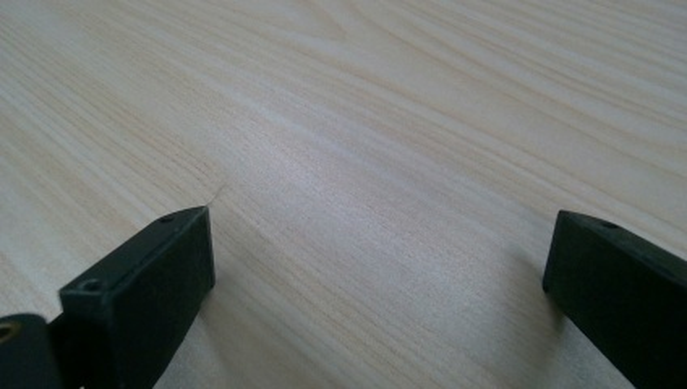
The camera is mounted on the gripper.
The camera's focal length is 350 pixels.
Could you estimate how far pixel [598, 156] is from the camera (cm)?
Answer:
11.7 cm.
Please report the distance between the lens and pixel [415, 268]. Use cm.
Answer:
9.9 cm.
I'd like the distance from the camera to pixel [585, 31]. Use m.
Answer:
0.145 m.
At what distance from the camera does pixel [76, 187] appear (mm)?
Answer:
111 mm.
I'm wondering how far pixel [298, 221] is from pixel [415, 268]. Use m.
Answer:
0.037 m.
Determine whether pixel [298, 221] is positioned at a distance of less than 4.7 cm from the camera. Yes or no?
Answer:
No.
